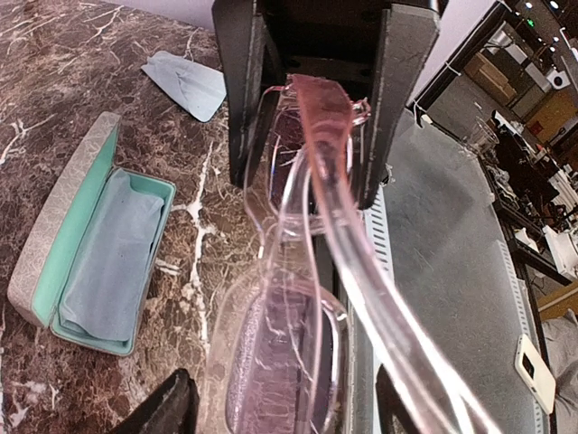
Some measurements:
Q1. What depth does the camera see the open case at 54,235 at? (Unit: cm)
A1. 14.3 cm.

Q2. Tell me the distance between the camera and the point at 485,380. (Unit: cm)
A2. 31.9 cm.

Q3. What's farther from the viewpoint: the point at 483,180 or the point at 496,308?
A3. The point at 483,180.

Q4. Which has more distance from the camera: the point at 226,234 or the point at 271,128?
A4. The point at 226,234.

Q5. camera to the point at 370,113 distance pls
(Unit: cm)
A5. 10.3 cm.

